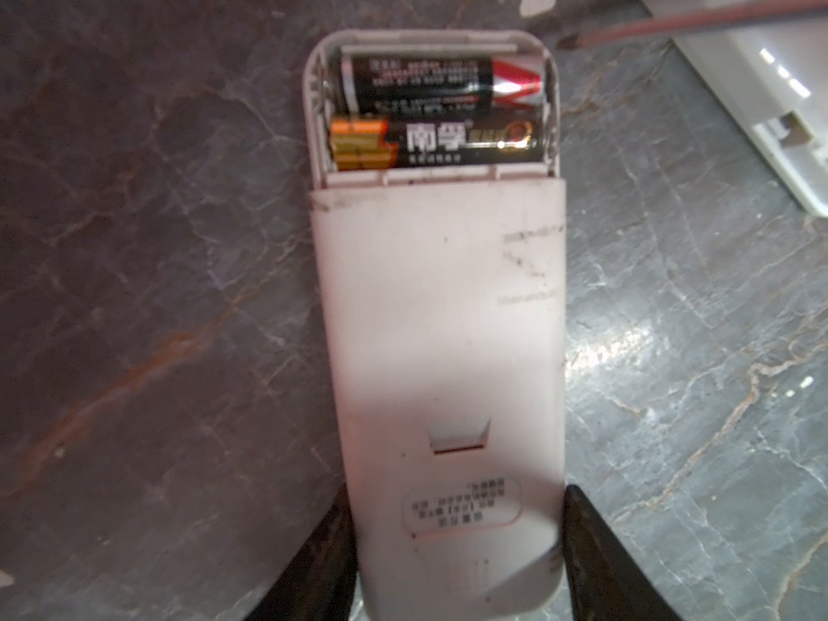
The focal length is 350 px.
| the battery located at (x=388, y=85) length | 4.0 cm |
